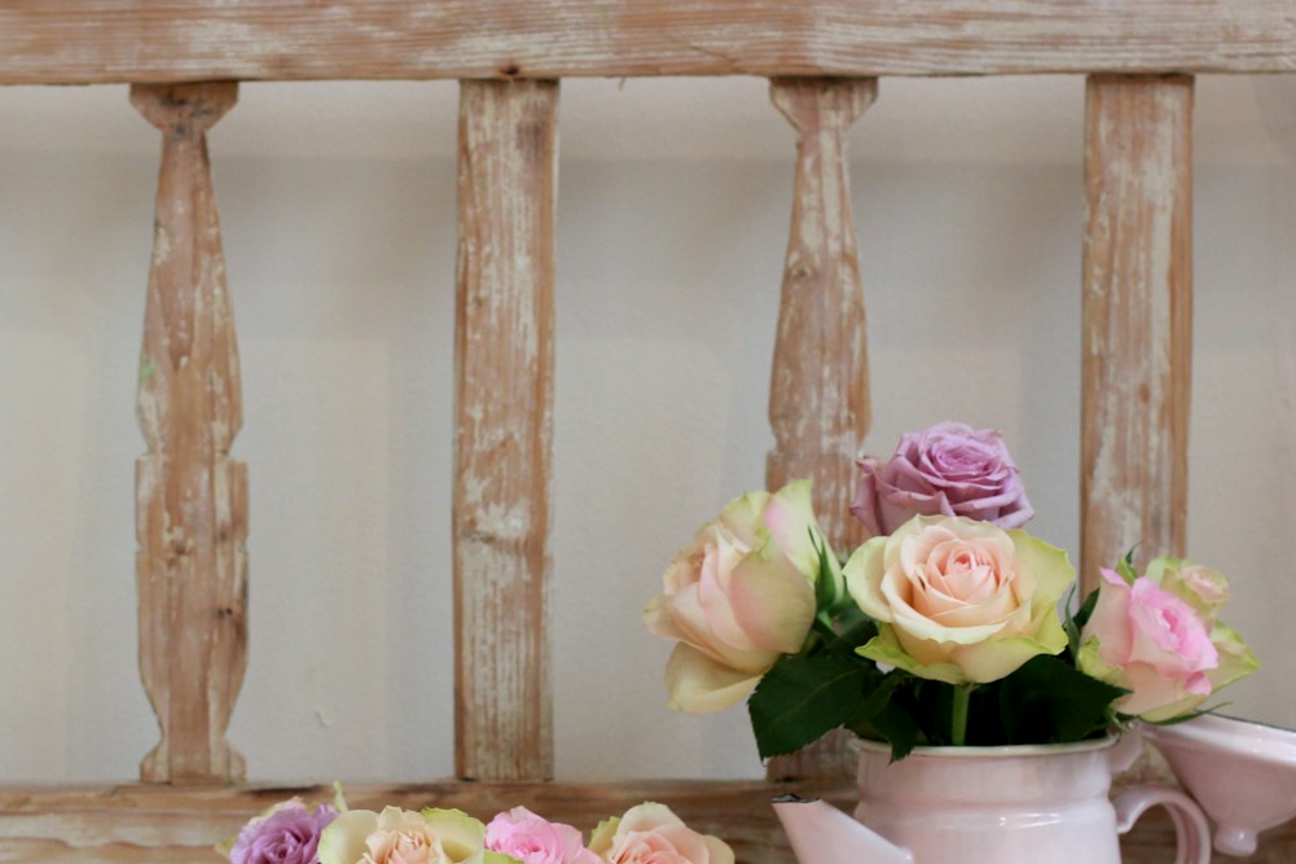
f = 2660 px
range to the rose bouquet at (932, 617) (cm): 89.6
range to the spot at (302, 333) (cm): 113.2
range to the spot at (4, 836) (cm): 106.1
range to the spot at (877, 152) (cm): 112.0
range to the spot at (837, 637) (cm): 94.2
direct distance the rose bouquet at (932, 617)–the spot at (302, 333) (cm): 34.3
